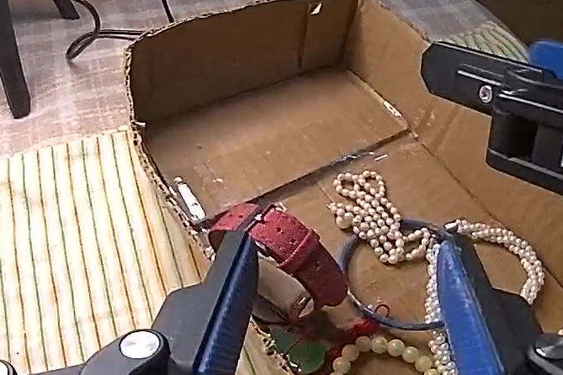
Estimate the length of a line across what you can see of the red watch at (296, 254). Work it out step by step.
True span ≈ 6.0 cm
Edges: (229, 208), (348, 290)
Apparent span = √((348 - 229)² + (290 - 208)²) = 145 px
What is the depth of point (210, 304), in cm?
8.9
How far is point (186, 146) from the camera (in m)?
0.289
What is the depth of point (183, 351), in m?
0.077
